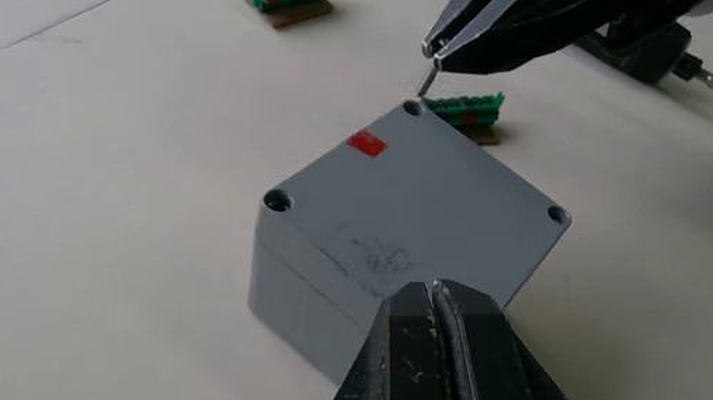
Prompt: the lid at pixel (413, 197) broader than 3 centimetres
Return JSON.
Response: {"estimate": true}

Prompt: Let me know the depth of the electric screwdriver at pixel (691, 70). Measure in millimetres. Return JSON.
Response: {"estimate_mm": 350}

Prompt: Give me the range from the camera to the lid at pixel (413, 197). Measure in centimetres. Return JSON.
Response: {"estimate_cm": 16.8}

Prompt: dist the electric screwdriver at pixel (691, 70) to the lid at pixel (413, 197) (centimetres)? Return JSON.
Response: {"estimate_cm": 28.2}

